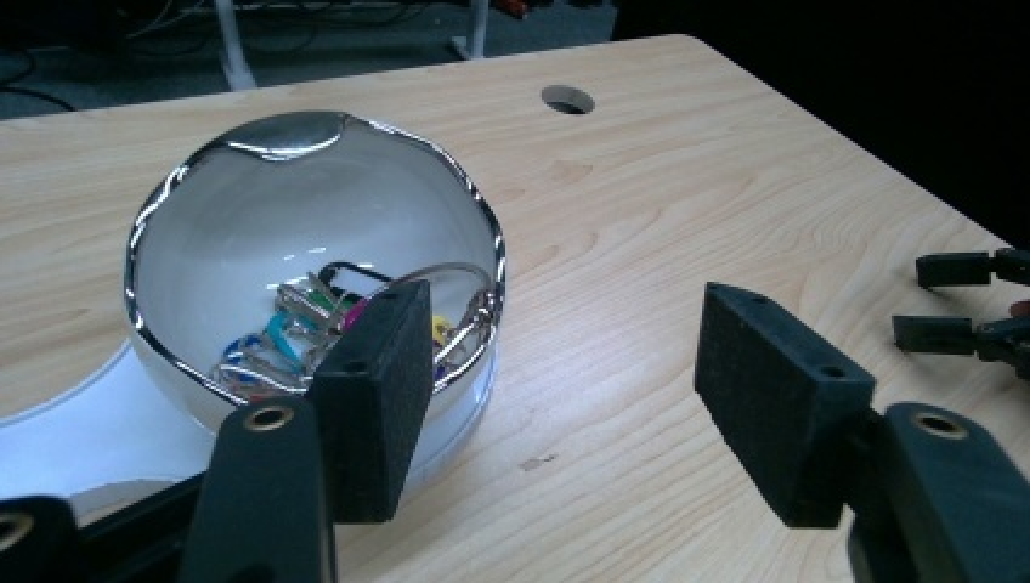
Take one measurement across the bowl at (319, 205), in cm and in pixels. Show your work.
Physical size ≈ 12.3 cm
Edges: (133, 232), (496, 330)
Size in pixels = √((496 − 133)² + (330 − 232)²) = 376 px
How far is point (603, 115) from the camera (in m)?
0.461
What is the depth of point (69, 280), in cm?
26.4
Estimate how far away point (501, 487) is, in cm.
23.6
